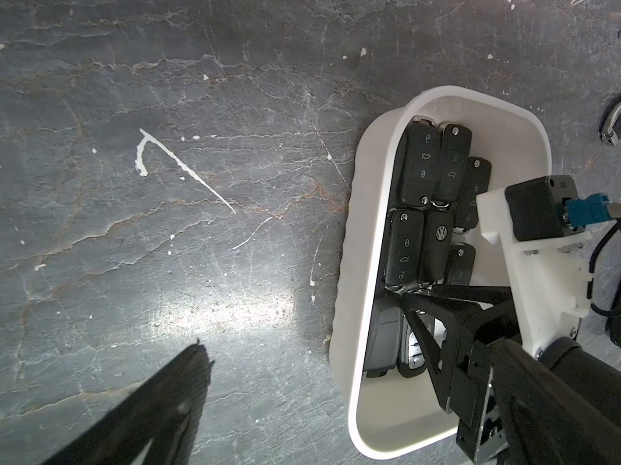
Check whether the end effector's approach axis comes within 0.04 metres of the car key located at (408, 220). True or false?

false

How far to the left or right of where the gripper is pointing is the fob located at (478, 170)?

About 0.117 metres right, I think.

how far forward must the claw go to be level with the fob located at (478, 170)

Close to 0.188 metres.

Is the gripper going to be short of the car key located at (408, 220) even after moving 0.31 metres in the direction it points? True or false?

false

